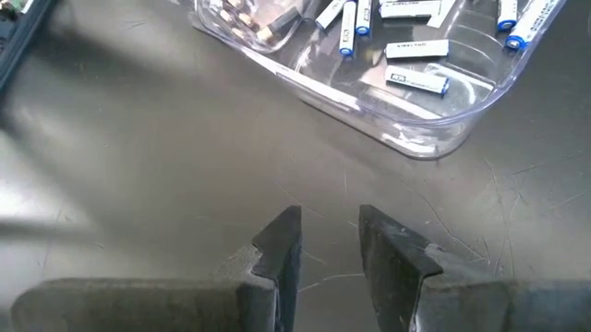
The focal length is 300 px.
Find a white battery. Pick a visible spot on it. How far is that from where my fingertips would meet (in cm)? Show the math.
Where the fingertips would meet: pixel (329, 219), depth ~ 10.9 cm
White battery: pixel (428, 82), depth ~ 20.7 cm
Ahead = object depth - fingertip depth = 20.7 - 10.9 = 9.8 cm
Right of the fingertips ~ 7.8 cm
Down from the fingertips ~ -7.8 cm
Distance = sqrt(ahead**2 + right**2 + down**2) = sqrt(9.8**2 + 7.8**2 + (-7.8)**2) = 14.8 cm
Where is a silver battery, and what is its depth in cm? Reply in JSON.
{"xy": [325, 22], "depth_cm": 25.0}
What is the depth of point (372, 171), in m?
0.22
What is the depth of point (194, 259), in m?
0.27
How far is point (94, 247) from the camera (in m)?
0.32
